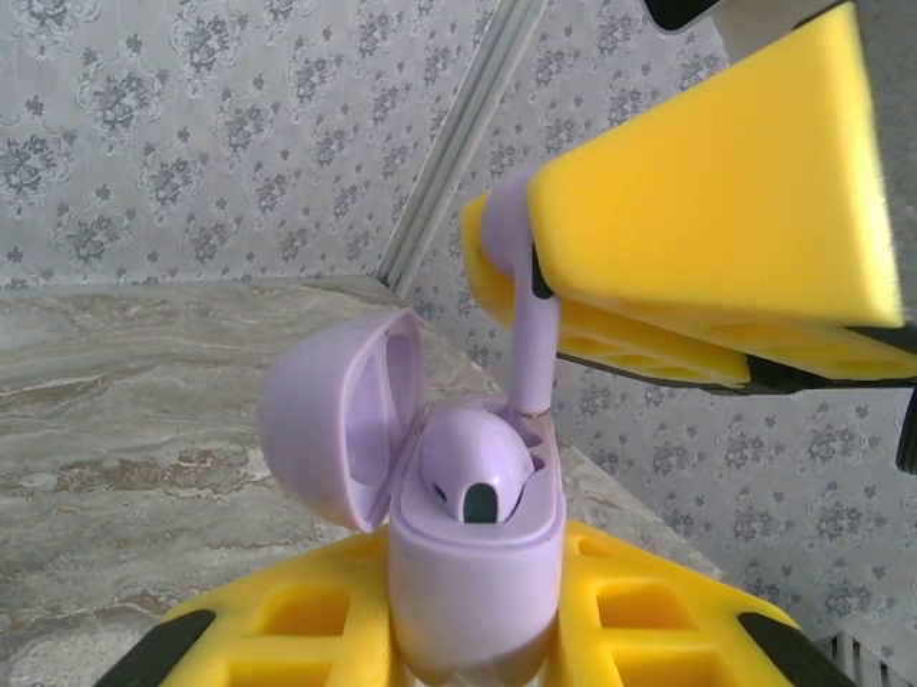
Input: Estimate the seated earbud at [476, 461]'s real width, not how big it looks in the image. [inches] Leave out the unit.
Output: 0.5
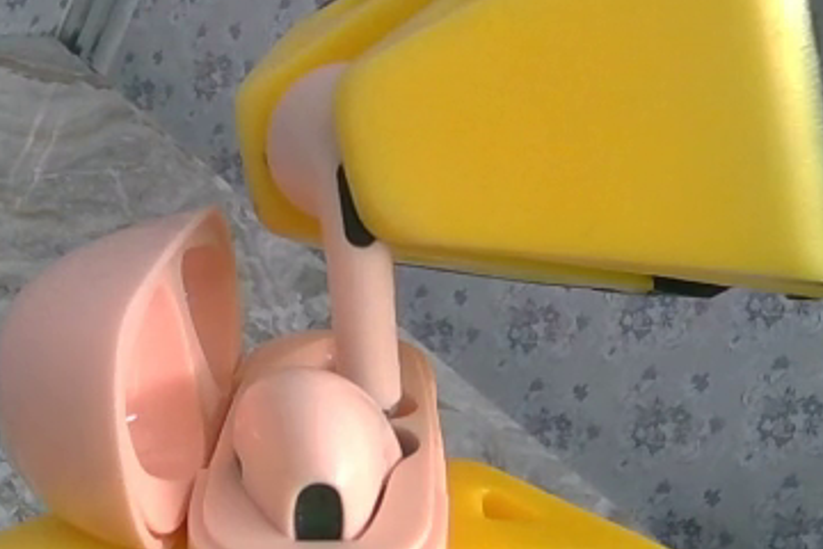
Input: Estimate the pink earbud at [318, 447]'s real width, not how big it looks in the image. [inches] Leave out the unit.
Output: 0.5
